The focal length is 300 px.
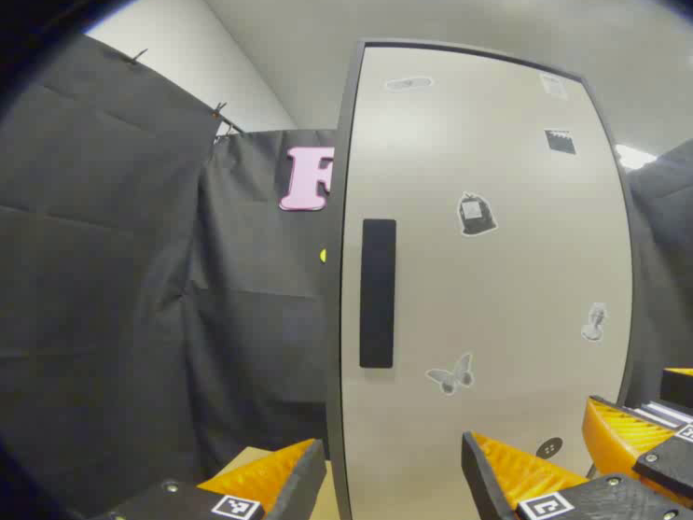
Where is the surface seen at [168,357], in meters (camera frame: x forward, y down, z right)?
(0.922, 0.385, -0.684)

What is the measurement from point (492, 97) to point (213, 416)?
1.402 metres

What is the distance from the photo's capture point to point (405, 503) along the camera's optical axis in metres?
0.267

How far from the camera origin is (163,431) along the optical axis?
30.15 inches

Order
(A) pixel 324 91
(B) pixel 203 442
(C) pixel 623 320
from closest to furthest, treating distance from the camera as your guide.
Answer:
(C) pixel 623 320 < (B) pixel 203 442 < (A) pixel 324 91

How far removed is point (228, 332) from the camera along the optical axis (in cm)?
107.9

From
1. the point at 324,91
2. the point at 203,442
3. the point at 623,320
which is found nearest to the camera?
the point at 623,320

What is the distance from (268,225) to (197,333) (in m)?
0.584

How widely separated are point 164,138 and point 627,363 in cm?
151.1

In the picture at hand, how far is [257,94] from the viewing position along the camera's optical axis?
2.364 metres

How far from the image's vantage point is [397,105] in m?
0.348

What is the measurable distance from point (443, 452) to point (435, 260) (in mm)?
266

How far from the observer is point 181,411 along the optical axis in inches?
35.09

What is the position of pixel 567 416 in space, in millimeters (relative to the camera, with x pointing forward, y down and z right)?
(255, 227, 281)

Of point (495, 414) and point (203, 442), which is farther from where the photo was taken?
point (203, 442)

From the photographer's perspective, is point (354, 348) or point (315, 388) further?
point (315, 388)

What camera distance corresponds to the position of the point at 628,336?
0.837ft

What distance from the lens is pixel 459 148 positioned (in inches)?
12.86

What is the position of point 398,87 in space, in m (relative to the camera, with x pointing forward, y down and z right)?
(0.354, -0.281, 0.063)

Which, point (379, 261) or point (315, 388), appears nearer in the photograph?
point (379, 261)

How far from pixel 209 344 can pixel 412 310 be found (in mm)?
1029

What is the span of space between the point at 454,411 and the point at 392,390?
3.15 inches

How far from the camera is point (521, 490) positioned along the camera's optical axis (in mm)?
62
